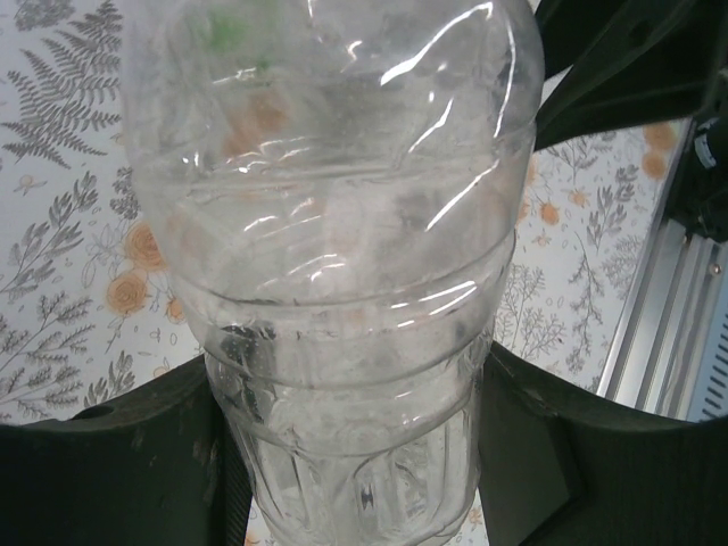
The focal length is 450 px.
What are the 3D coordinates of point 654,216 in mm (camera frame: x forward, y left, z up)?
(442, -295, 57)

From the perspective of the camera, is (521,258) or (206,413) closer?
(206,413)

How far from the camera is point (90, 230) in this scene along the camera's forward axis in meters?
0.33

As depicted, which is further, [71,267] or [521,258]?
[521,258]

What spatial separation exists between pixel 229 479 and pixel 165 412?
40 mm

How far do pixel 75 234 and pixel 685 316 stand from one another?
53.6 centimetres

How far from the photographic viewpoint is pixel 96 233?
0.33 metres

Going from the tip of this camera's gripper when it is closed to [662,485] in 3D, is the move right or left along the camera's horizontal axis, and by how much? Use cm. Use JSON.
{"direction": "right", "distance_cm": 3.1}

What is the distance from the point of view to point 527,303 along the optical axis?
1.282ft

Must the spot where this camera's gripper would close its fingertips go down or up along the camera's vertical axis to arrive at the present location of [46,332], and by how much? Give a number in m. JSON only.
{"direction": "down", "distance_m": 0.023}

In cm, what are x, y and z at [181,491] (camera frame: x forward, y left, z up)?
(7.9, 3.2, -3.9)

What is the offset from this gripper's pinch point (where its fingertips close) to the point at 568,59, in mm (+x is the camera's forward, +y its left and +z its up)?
(67, -101, 124)

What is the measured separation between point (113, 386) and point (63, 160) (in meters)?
0.18

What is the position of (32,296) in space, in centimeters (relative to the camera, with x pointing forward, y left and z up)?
(31.5, 23.4, -1.6)

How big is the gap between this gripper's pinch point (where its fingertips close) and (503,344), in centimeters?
26.2

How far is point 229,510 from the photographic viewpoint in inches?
4.10

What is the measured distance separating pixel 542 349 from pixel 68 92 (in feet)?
1.46

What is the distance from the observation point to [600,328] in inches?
15.71

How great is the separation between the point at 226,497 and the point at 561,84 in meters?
0.20

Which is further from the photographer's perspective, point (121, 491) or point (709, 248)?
point (709, 248)

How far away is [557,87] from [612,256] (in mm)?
284

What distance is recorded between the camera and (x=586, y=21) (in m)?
0.20

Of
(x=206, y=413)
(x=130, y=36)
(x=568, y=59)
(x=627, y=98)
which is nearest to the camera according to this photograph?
(x=206, y=413)

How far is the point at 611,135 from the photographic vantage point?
45.5 centimetres

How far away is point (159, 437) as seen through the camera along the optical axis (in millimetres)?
71

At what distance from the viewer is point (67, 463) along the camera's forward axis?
0.05m

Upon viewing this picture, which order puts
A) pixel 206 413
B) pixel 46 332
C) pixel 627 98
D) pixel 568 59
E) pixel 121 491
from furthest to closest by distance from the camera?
pixel 46 332 → pixel 568 59 → pixel 627 98 → pixel 206 413 → pixel 121 491
